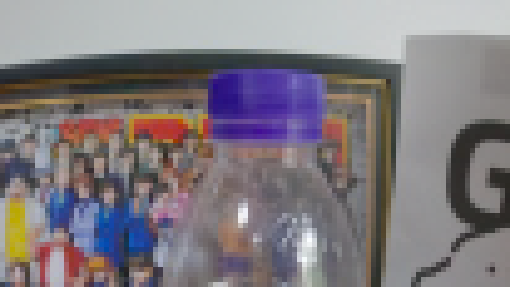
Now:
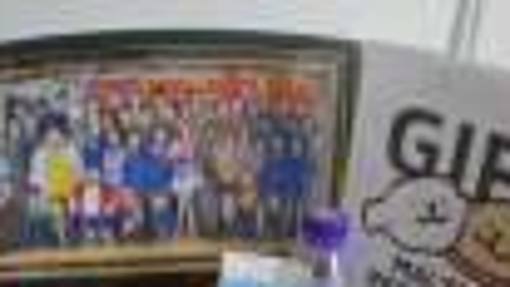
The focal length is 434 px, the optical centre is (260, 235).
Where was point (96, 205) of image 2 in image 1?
[62, 275]
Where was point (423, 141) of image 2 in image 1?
[498, 169]
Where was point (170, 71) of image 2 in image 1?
[159, 108]
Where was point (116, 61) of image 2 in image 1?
[97, 96]
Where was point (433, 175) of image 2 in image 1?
out of view
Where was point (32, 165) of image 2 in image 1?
out of view
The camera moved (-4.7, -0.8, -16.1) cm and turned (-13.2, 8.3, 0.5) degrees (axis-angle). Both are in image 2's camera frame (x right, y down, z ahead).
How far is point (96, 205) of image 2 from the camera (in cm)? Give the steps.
In image 1: (62, 275)
Lens distortion: too large to triangulate
Estimated depth ≈ 54.3 cm
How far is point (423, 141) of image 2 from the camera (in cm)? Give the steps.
In image 1: (498, 169)
Lens distortion: too large to triangulate
Estimated depth ≈ 42.2 cm
